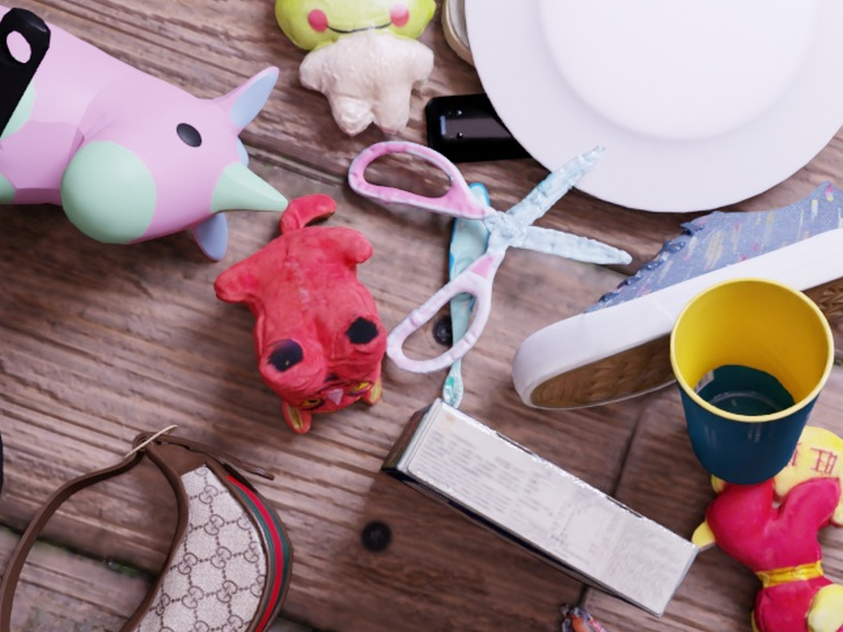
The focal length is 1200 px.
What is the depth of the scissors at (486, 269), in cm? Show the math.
Edge pixels: (353, 160), (598, 158)
Actual size across the line of sight ≈ 14.0 cm
Apparent size = √((598 − 353)² + (160 − 158)²) = 245 px
Distance from the camera = focal length × actual size / apparent size = 1200 × 14.0 / 245 = 68.6 cm
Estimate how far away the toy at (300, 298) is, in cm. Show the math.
Edge pixels: (280, 217), (380, 398)
Actual size across the line of sight ≈ 11.5 cm
Apparent size = √((380 − 280)² + (398 − 217)²) = 207 px
Distance from the camera = focal length × actual size / apparent size = 1200 × 11.5 / 207 = 66.7 cm
